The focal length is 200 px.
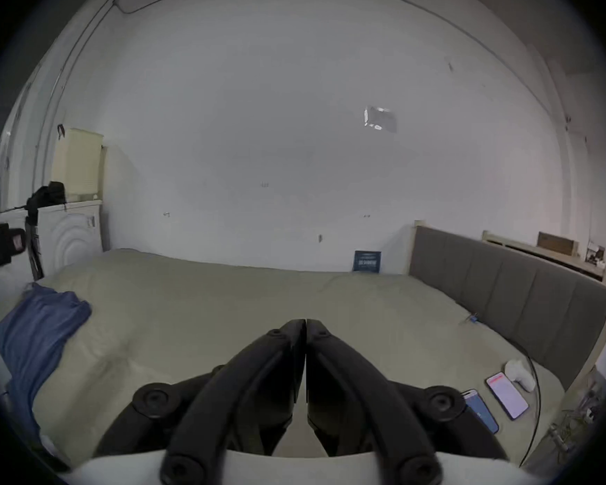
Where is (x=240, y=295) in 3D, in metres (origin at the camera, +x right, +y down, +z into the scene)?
(-0.247, 0.211, 0.737)

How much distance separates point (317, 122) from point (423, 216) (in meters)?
0.900

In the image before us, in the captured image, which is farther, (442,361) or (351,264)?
(351,264)

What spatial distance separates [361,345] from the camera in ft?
1.610

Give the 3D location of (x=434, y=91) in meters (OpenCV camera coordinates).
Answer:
(0.991, -1.122, 0.968)

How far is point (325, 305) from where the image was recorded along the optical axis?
72.1 centimetres

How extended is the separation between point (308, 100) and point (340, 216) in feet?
2.367

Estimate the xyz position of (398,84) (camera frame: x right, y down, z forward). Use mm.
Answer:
(659, -1074, 957)

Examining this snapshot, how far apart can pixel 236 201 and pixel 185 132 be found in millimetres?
570

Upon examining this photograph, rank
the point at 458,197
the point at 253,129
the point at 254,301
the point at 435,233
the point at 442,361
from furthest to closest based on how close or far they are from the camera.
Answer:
the point at 458,197
the point at 253,129
the point at 435,233
the point at 254,301
the point at 442,361

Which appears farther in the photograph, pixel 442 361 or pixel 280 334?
pixel 442 361

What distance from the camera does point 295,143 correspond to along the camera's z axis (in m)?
1.018

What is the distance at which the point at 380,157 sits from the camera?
3.483 ft

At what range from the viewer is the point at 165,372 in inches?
12.10

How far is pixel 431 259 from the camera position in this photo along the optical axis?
2.931ft

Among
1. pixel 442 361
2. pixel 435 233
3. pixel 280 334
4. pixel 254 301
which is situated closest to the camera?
pixel 280 334

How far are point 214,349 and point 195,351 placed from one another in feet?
0.169

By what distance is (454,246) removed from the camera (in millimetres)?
731

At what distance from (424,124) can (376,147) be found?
0.458m

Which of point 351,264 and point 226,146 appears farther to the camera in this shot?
point 351,264

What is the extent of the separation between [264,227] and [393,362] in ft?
2.995

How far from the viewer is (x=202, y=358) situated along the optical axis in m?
0.387

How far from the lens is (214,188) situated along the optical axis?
1037 mm
